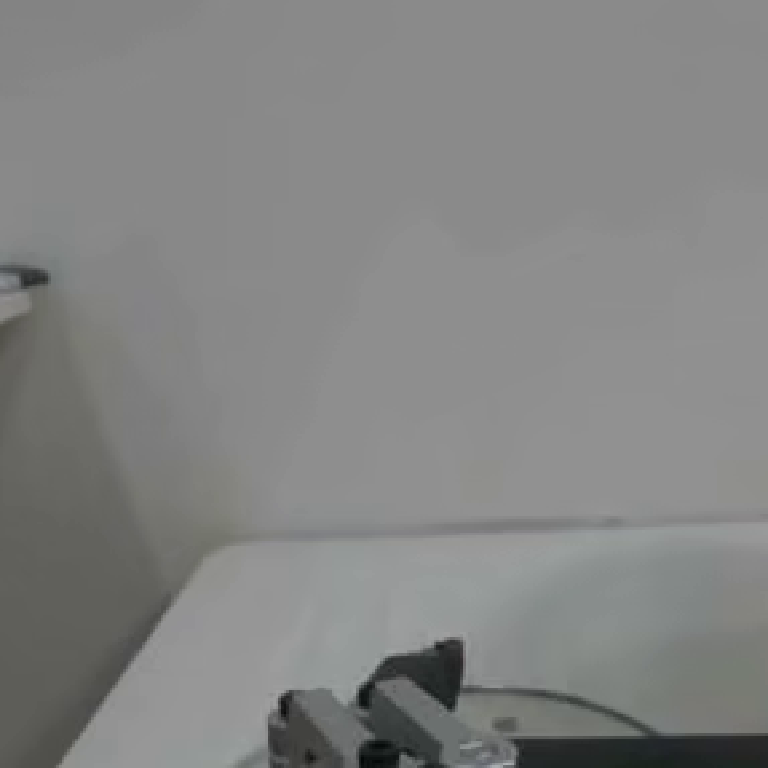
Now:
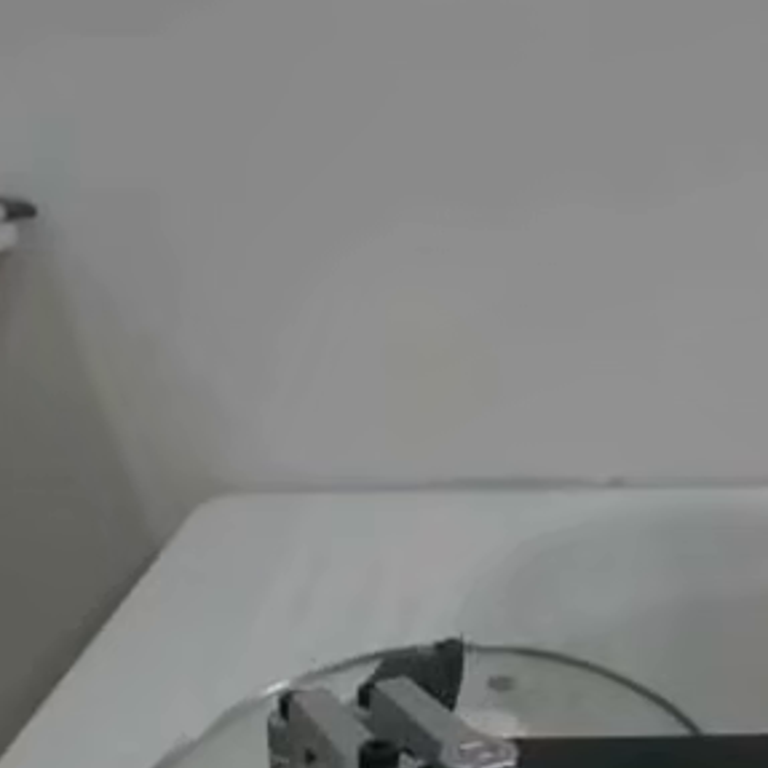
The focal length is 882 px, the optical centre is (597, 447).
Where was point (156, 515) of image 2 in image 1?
[166, 565]
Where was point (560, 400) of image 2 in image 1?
[556, 443]
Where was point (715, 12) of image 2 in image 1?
[694, 73]
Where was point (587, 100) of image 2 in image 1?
[575, 159]
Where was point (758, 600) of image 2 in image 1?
[752, 635]
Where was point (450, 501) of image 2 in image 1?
[452, 545]
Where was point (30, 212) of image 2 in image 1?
[44, 279]
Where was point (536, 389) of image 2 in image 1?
[533, 434]
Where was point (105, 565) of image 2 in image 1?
[117, 616]
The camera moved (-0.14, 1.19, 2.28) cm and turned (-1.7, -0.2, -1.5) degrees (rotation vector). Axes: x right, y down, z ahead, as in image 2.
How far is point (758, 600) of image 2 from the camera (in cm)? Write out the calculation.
Match in image 1: (752, 635)
Lens distortion: small
With the camera's turn undone = (752, 635) rotated by (1.7, 0.2, 1.5) degrees = (750, 612)
Disparity in y = 612 - 600 = 12 px
Pixels from centre = 612 - 447 = 165 px
Depth = (focal length * move down - pixels from centre * move ahead) / disparity = (882 * 1.19 - 165 * 2.28) / 12 = (1049.58 - 376.2) / 12 = 673.38 / 12 = 56.1 cm
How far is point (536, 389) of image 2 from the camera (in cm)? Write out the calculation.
Match in image 1: (533, 434)
Lens distortion: small
With the camera's turn undone = (533, 434) rotated by (1.7, 0.2, 1.5) degrees = (537, 406)
Disparity in y = 406 - 389 = 17 px
Pixels from centre = 406 - 447 = -41 px
Depth = (focal length * move down - pixels from centre * move ahead) / disparity = (882 * 1.19 - (-41) * 2.28) / 17 = (1049.58 - (-93.48)) / 17 = 1143.06 / 17 = 67.2 cm
